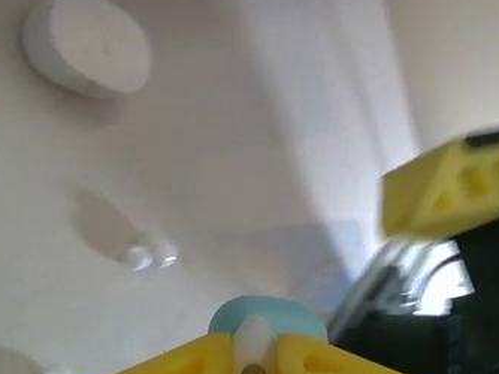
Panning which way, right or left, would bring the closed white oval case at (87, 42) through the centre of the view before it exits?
left

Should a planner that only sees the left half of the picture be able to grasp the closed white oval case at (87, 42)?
yes

